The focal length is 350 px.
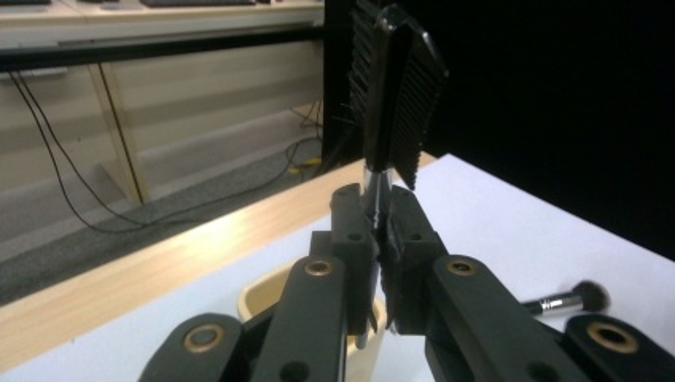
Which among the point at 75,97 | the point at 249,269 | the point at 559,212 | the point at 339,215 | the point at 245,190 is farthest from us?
the point at 245,190

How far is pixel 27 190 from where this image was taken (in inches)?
47.47

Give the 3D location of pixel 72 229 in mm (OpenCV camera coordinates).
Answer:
(-1013, 149, 1306)

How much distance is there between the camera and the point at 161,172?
1.611 m

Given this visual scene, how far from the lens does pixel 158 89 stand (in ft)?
4.202

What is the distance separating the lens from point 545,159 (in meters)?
0.957

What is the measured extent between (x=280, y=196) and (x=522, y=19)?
0.798m

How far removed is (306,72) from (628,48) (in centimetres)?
131.7

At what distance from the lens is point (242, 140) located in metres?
1.911

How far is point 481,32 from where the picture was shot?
3.218 feet

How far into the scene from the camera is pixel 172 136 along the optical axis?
1407mm

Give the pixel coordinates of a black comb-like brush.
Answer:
(395, 96)

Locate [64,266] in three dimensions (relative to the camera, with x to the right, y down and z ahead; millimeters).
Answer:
(-937, 259, 1172)

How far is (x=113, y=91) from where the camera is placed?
3.882 ft

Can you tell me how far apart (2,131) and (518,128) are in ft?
4.946

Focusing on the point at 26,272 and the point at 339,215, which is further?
the point at 26,272

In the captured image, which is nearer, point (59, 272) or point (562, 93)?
point (562, 93)

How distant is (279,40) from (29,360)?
101.0 centimetres
